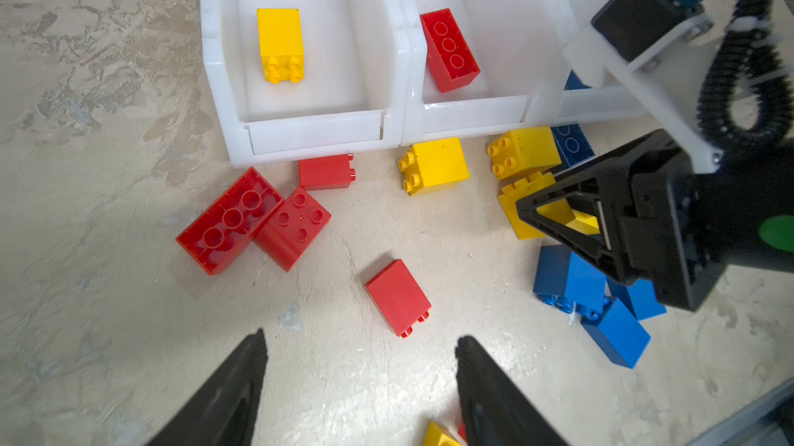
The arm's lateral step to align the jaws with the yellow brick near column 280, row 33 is 6.3cm left.
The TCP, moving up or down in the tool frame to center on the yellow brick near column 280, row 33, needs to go 8.2cm up.
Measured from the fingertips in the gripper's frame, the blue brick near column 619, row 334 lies 19.5cm right, 11.1cm down and 9.4cm forward.
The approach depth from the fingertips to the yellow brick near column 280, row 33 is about 18.4cm.
